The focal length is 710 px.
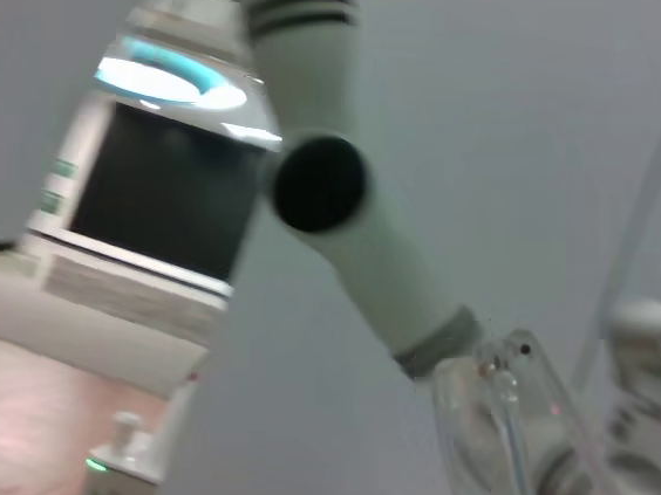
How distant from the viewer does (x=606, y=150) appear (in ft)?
2.49

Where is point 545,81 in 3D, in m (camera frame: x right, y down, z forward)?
(0.237, -0.184, 0.781)

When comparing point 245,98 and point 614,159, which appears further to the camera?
point 245,98

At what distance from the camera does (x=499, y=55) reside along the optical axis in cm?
79.4

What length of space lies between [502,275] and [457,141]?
0.520 ft

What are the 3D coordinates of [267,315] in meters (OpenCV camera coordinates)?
(-0.071, 0.077, 0.802)

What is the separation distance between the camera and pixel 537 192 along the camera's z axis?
0.76 meters

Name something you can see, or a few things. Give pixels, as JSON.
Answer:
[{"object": "clear glasses", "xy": [490, 414]}]

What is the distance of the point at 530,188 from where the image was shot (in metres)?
0.76

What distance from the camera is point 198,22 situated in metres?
4.29

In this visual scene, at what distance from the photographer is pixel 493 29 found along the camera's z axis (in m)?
0.80

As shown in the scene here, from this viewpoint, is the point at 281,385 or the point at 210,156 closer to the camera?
the point at 281,385

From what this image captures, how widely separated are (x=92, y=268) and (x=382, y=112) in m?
4.56

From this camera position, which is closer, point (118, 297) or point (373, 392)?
point (373, 392)

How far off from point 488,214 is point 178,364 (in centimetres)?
377.3

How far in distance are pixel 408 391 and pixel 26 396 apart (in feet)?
10.11

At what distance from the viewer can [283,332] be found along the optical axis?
2.612 feet

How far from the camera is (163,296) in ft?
16.19
